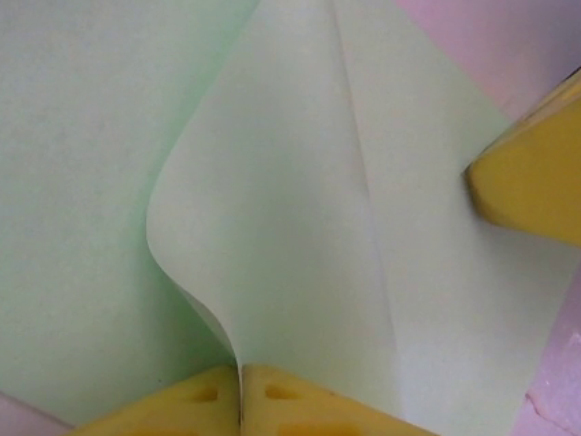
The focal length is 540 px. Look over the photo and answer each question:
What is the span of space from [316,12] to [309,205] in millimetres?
37

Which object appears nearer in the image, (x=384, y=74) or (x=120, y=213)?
(x=120, y=213)

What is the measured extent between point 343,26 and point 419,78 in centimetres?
2.1

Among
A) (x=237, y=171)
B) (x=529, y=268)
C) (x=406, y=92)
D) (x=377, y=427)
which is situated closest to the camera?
(x=377, y=427)

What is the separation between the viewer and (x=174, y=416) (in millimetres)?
73

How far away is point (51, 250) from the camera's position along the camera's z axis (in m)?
0.081

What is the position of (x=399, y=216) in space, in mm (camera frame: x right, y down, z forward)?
(23, 0, 115)

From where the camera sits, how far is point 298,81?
0.100m

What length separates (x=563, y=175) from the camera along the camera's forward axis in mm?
101

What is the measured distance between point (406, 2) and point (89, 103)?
0.232 feet

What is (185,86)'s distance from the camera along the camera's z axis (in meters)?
0.091

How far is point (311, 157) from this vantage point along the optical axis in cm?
10.1

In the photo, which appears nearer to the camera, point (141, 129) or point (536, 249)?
point (141, 129)

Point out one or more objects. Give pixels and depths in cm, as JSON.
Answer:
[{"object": "sheet", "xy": [0, 99], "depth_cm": 7.6}]

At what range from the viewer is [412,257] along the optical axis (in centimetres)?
11.7

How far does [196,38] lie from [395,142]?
47 millimetres

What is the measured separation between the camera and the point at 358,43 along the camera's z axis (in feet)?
0.357

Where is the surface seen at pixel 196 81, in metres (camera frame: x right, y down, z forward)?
(-0.016, -0.024, 0.092)
